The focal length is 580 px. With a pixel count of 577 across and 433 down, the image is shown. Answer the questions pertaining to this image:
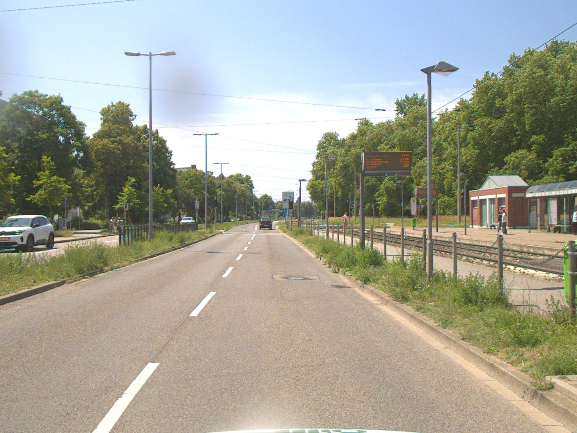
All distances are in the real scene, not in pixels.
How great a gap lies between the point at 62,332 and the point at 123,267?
9839 millimetres

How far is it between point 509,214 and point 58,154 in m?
41.4

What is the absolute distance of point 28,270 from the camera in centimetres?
1452

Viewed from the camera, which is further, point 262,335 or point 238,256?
point 238,256

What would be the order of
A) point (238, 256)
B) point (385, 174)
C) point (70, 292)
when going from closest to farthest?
1. point (70, 292)
2. point (385, 174)
3. point (238, 256)

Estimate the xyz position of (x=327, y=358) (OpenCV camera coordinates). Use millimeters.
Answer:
(434, 1491, 6413)

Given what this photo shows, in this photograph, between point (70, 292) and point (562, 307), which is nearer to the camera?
point (562, 307)

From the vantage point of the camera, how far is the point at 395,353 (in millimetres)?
6675

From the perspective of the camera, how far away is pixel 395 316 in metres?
9.32

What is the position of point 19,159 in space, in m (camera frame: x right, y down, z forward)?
(-25.33, -5.09, 54.85)

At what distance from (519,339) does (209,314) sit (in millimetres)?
4928

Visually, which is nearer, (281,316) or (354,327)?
(354,327)

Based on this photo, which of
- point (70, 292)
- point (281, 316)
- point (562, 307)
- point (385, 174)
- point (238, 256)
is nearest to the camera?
point (562, 307)

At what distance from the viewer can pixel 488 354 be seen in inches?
237

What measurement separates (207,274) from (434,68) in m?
8.47

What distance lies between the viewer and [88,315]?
9.17 metres

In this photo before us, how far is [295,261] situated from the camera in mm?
22144

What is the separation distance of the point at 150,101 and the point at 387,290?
18.7m

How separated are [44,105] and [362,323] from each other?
56.9m

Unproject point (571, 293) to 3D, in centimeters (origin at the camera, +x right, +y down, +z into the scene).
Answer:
(331, 85, 681)

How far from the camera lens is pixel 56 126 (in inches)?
2262

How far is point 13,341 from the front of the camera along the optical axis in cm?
726

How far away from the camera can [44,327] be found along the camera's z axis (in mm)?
8044
